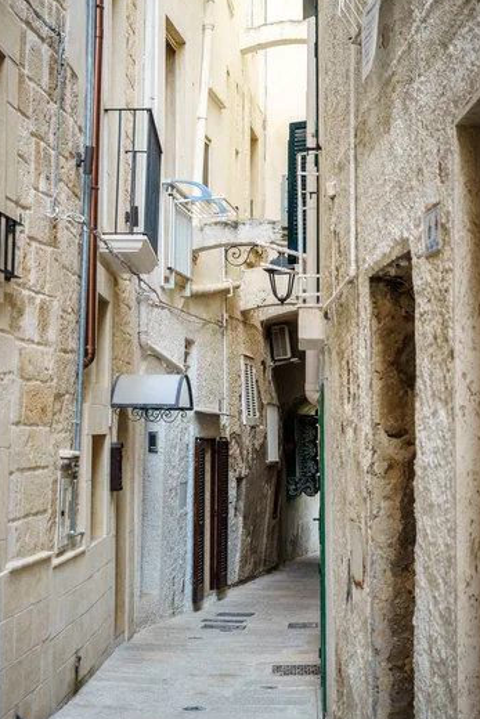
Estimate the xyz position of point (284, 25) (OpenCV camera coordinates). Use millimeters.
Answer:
(689, -5197, 16654)

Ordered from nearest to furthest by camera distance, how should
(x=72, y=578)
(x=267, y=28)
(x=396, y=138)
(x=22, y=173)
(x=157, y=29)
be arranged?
(x=396, y=138), (x=22, y=173), (x=72, y=578), (x=157, y=29), (x=267, y=28)

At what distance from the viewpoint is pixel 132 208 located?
893 cm

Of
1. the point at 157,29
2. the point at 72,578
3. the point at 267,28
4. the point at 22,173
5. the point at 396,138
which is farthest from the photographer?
the point at 267,28

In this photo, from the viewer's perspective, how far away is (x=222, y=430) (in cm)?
1468

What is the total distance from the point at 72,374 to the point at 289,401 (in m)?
12.7

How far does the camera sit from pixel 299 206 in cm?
929

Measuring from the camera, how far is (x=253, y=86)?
1841 centimetres

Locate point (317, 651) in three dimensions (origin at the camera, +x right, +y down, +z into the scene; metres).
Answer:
(0.70, 2.66, 9.65)

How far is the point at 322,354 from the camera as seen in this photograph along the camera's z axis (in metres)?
7.76

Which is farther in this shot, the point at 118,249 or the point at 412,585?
the point at 118,249

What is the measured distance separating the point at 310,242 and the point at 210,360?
5.64m

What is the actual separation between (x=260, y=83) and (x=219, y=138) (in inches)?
175

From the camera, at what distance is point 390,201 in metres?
4.69

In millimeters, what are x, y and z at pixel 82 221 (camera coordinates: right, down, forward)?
(-1159, -1011, 7844)

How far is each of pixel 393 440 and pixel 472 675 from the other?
1936 mm

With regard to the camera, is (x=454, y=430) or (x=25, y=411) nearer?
(x=454, y=430)

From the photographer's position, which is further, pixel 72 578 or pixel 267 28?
pixel 267 28

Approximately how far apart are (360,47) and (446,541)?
2.96 meters

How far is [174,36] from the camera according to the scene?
514 inches

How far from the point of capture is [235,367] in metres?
15.7

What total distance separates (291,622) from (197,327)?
3.96 metres

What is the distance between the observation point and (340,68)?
6361 millimetres
